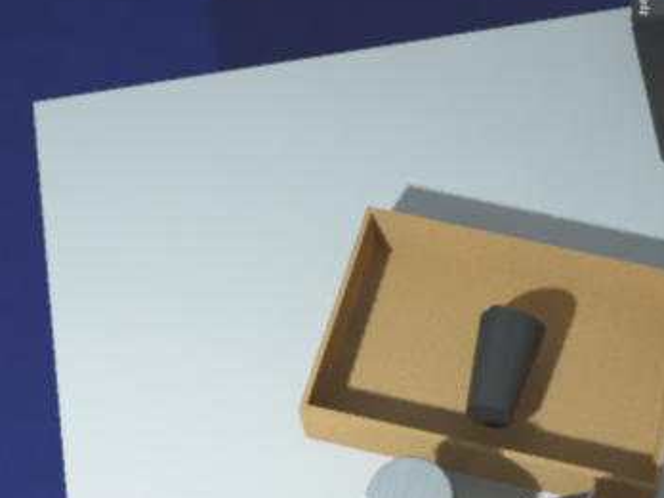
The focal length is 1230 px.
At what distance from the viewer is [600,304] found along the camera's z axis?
1397mm

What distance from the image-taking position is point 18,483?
7.024 feet

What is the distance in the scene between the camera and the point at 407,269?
4.735 feet

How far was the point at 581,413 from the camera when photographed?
4.355ft

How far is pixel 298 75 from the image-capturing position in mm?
1613

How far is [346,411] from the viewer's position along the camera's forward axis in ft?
4.44

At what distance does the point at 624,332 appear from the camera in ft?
4.51

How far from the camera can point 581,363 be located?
53.52 inches
